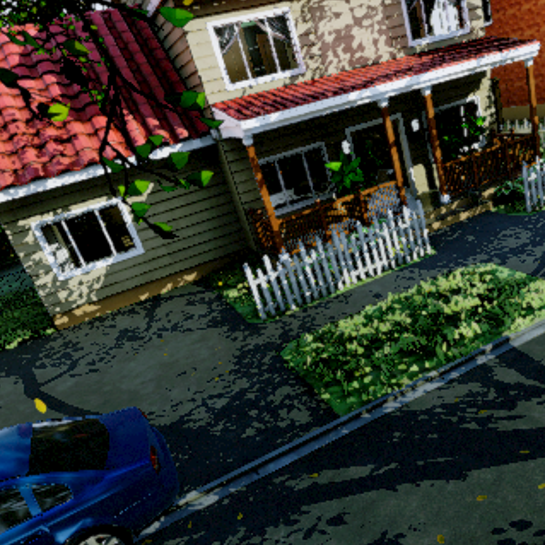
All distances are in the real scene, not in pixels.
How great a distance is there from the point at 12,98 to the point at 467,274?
36.3 ft

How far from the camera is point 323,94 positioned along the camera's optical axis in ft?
40.8

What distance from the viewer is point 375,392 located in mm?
7407

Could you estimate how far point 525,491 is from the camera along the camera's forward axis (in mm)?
4751

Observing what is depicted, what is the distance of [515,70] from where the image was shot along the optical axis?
25135 mm

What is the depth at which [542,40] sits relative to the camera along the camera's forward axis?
23083 millimetres

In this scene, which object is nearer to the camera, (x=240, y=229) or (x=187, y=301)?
(x=187, y=301)

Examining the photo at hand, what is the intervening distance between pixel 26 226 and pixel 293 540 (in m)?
10.7

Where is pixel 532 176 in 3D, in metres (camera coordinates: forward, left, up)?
(12.34, -6.13, 2.26)

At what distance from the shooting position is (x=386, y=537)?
15.9 feet

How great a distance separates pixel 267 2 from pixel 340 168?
13.3 ft

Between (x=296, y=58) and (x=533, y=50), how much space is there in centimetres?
593

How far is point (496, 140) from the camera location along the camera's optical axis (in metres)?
15.9

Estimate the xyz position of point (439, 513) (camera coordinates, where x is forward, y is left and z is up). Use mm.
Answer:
(4886, -1618, -2351)

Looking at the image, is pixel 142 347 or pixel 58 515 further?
pixel 142 347

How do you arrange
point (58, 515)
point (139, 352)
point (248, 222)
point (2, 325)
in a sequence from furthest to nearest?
point (2, 325) > point (248, 222) > point (139, 352) > point (58, 515)

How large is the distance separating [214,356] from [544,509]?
6.63 m

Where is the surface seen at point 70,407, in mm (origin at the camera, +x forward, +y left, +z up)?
(9879, 3308, -2354)

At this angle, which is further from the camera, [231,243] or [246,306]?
[231,243]

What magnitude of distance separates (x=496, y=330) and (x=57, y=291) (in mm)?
10410

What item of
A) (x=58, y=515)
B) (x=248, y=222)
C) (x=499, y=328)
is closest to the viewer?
(x=58, y=515)

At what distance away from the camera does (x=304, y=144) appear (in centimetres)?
1432

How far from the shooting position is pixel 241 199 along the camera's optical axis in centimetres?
1409
